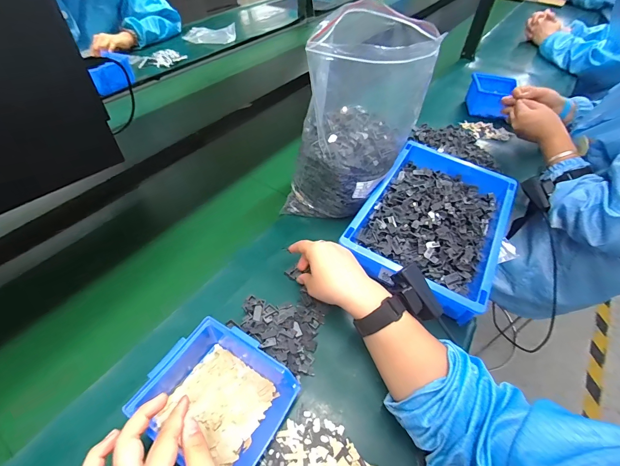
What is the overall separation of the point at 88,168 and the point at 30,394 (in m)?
0.377

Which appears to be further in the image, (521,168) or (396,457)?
(521,168)

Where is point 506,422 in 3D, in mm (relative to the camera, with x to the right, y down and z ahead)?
(188, 180, 304)

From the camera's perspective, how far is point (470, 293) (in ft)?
1.535

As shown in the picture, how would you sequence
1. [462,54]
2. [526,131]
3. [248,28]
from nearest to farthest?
[526,131] < [462,54] < [248,28]

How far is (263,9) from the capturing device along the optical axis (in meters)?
1.533

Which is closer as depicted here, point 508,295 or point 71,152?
point 71,152

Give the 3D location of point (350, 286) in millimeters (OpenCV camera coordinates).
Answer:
(51, 66, 394)

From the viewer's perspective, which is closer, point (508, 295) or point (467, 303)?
point (467, 303)

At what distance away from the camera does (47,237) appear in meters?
0.632

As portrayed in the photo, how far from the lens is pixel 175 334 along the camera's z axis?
0.425 metres

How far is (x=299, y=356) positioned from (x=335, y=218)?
25.2cm

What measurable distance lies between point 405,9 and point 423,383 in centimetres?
238.2

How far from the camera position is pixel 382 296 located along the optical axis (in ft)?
1.249

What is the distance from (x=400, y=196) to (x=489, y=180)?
18.0 centimetres

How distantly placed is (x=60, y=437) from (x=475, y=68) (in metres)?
1.359

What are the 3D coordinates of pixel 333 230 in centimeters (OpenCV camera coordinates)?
(4.2, -0.5, 56.4)

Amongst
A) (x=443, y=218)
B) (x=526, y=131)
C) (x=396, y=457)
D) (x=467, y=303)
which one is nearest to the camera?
(x=396, y=457)

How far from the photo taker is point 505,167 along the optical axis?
0.737 meters

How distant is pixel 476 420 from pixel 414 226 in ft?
0.959

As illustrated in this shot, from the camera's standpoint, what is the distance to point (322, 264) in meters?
0.411

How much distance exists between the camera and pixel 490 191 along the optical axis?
0.599 metres

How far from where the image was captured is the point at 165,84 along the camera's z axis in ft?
3.040
